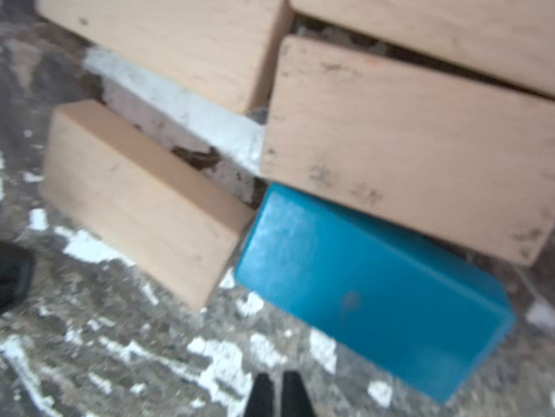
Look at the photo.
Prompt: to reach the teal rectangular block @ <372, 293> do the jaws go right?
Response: Yes.

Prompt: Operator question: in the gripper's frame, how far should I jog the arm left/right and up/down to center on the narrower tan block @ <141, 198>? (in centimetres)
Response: 3.7 centimetres left / 4.1 centimetres up.

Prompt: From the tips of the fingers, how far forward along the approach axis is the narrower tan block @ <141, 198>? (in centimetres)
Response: 2.4 centimetres.

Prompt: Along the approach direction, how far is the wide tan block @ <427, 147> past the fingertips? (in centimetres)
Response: 0.5 centimetres.

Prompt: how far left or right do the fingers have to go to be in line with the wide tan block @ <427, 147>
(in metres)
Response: 0.030 metres right.

